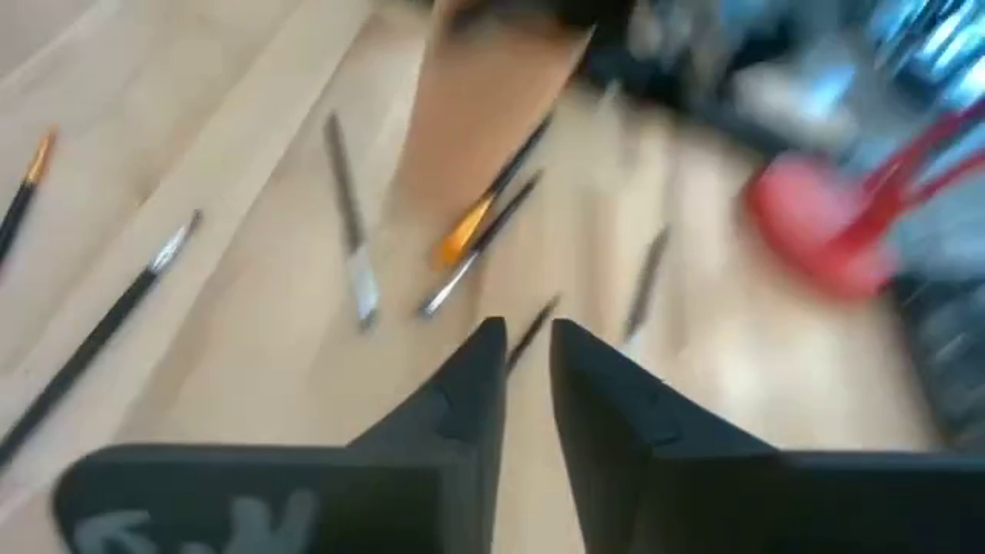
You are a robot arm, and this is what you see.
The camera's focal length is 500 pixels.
If you want to line up with the thin dark-handled paintbrush seen at (59,385), is it a left or a right move?
Left, judging by the image.

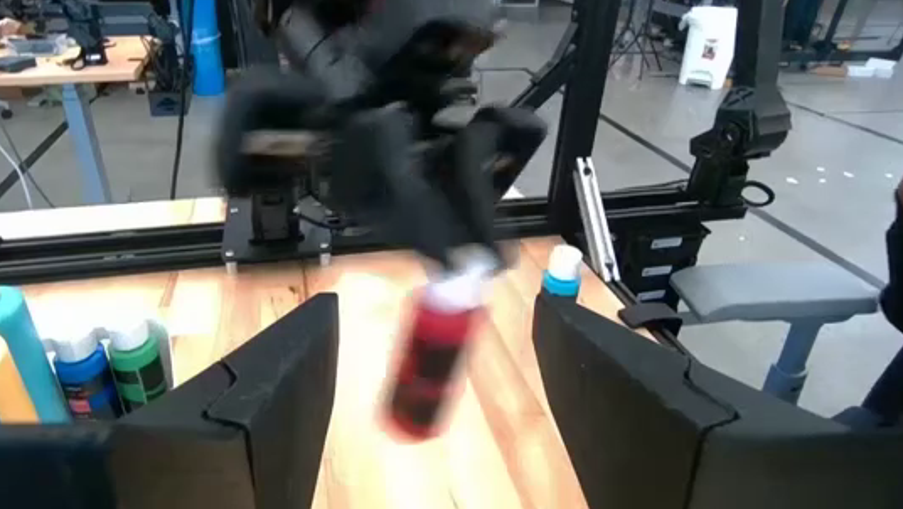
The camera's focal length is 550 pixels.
If you want to line up with the green paint bottle, is it a left or a right move?
Left, judging by the image.

